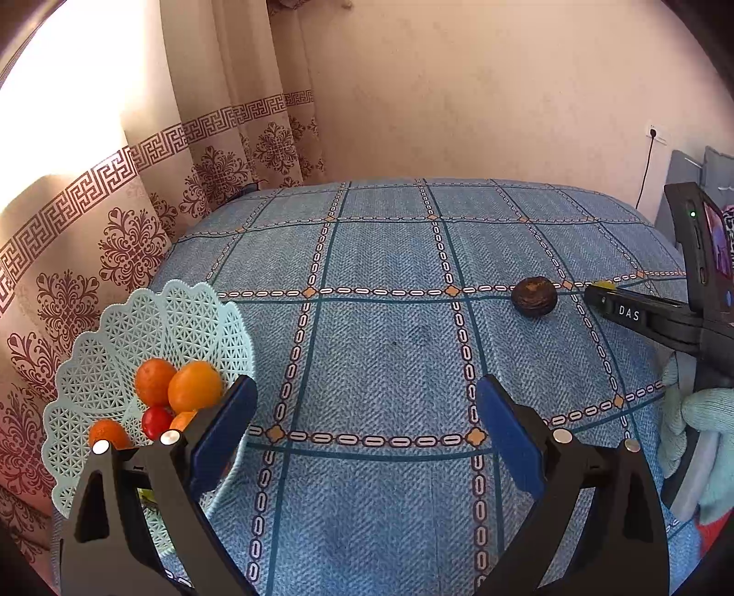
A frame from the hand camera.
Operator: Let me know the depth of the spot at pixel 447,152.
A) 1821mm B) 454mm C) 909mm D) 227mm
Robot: C) 909mm
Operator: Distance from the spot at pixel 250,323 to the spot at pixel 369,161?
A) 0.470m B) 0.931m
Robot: B) 0.931m
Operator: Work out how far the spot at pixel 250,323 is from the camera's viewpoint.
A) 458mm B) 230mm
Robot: B) 230mm
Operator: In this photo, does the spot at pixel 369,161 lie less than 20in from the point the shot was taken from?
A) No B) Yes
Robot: A) No
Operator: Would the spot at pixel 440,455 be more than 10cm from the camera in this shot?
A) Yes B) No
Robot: A) Yes
